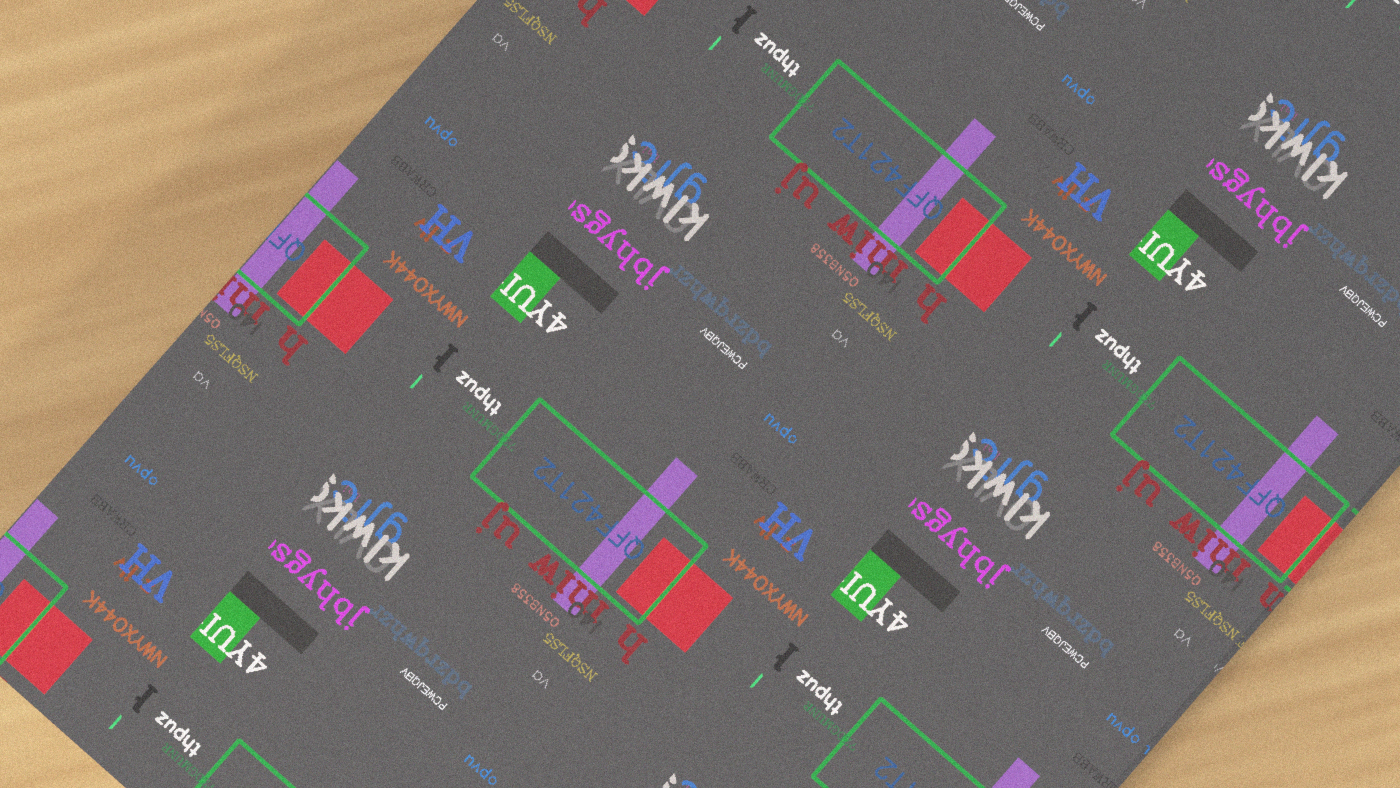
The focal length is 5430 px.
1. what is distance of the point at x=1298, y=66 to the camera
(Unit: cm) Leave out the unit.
74.7
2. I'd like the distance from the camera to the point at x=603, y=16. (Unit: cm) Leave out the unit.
74.9
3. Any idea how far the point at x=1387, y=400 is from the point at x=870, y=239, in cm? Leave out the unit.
7.4
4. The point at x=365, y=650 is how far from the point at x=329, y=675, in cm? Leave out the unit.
0.6
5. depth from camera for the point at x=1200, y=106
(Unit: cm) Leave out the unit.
74.7
